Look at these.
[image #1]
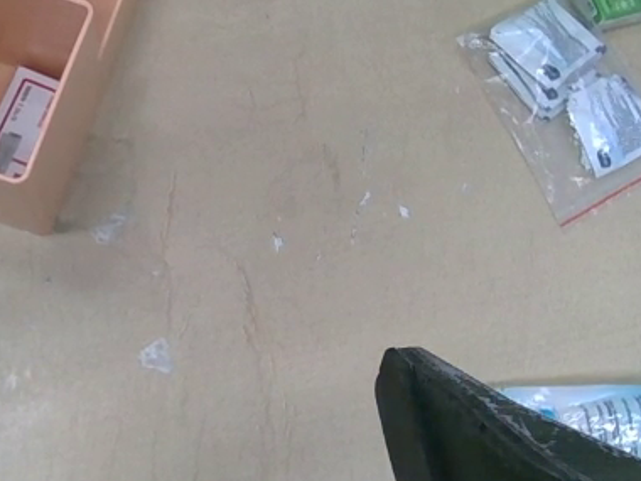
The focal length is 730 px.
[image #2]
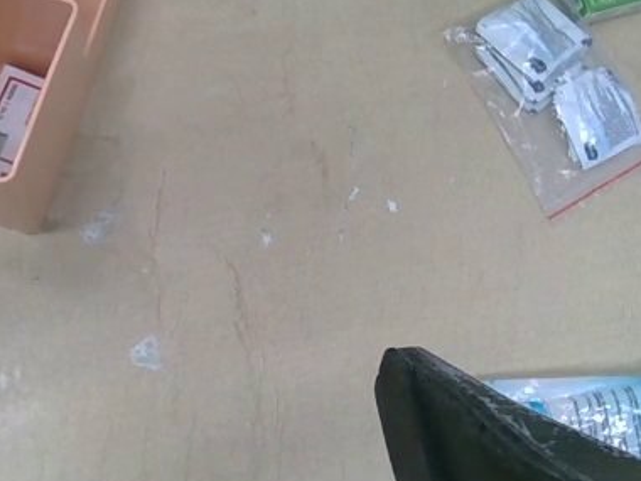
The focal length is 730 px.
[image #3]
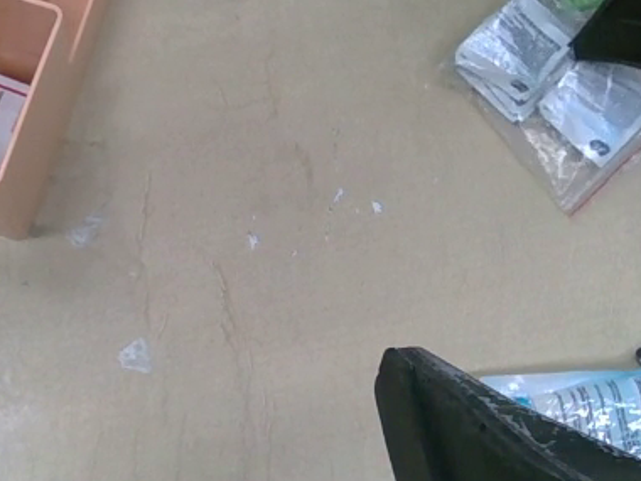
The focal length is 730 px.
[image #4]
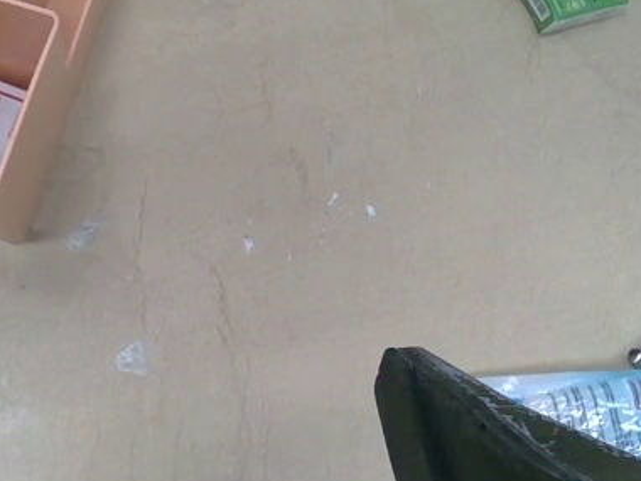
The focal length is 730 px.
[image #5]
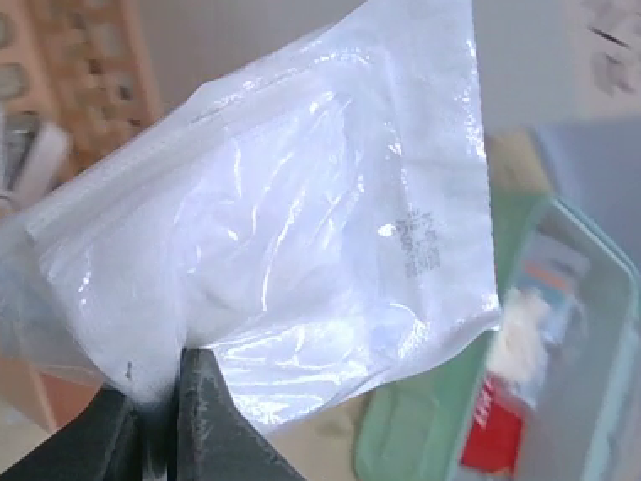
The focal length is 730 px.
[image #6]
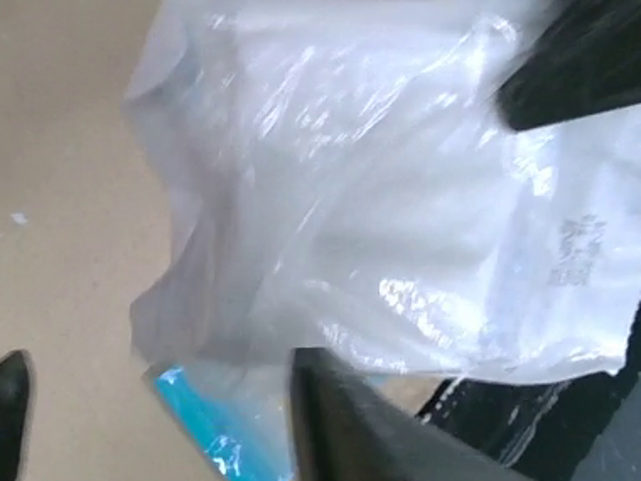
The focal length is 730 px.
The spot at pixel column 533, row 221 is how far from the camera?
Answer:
13 cm
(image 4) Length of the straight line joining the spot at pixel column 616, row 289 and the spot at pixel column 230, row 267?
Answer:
22 cm
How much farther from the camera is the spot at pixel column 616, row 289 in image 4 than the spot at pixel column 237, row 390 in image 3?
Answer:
7 cm
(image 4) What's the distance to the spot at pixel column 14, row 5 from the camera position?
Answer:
29 cm
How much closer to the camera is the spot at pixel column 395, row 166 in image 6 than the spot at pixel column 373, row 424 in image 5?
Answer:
42 cm
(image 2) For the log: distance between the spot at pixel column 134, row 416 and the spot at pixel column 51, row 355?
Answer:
5 cm
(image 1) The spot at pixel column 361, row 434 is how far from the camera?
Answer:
37 cm
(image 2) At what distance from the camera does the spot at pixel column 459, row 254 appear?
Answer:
40 cm
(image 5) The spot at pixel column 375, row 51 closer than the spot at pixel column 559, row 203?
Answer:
yes
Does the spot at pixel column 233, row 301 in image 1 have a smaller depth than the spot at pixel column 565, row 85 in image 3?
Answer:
yes
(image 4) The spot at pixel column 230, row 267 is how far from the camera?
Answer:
38 cm
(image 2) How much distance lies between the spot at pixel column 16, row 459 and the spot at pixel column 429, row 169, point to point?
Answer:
26 cm
